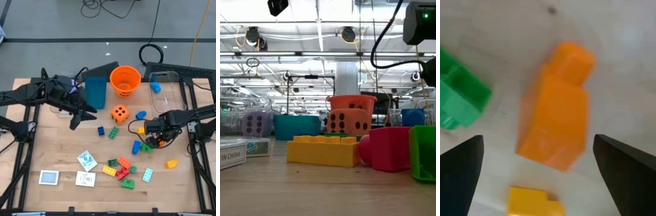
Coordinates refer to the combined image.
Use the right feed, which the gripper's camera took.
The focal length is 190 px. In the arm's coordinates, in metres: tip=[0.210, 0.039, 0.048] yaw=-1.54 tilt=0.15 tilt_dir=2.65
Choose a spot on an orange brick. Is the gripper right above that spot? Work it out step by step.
Orange brick: at (558, 108)
Spot straight below the gripper: (538, 142)
Offset right in the picture ~ 0.011 m
Offset up in the picture ~ 0.017 m
Picture right, in the arm's axes = (cos(yaw), sin(yaw)) = (cos(-1.54), sin(-1.54)) = (0.031, -1.000)
Picture up, in the arm's axes = (-sin(yaw), cos(yaw)) = (1.000, 0.031)
Move = offset right * picture right + offset up * picture up = 0.011 * (0.031, -1.000) + 0.017 * (1.000, 0.031) = (0.017, -0.010) m
New position = tip + move = (0.210, 0.039) + (0.017, -0.010) = (0.227, 0.029) m
Distance to move = sqrt(0.017**2 + (-0.010)**2) = 0.01972 m
Lined up (within 0.02 m)? 0.01972 < 0.02, so yes
